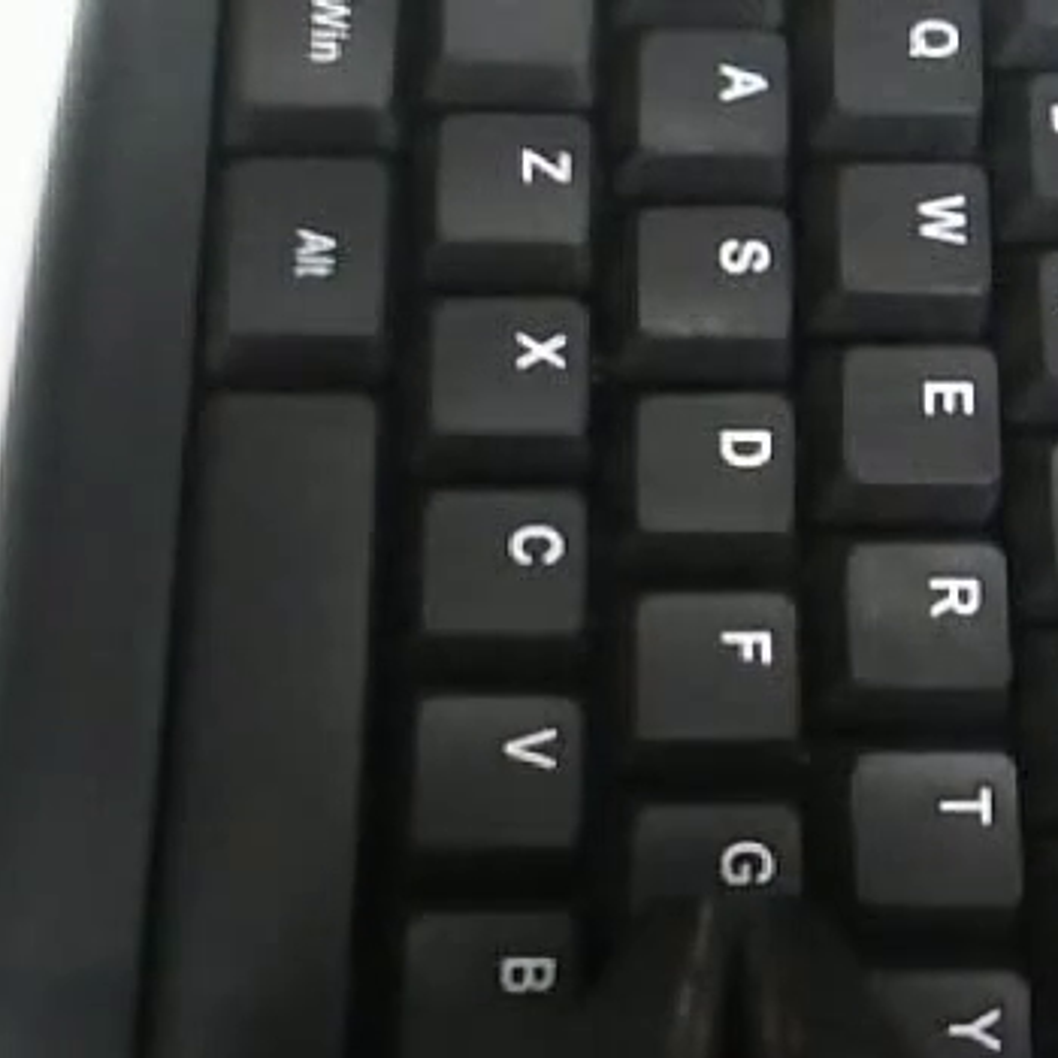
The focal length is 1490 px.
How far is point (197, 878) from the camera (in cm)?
12.7
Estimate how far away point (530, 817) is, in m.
0.128
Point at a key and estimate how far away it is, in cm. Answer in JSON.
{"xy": [306, 225], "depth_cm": 14.1}
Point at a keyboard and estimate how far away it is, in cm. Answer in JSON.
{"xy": [899, 467], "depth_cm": 13.5}
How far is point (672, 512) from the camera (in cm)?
13.4
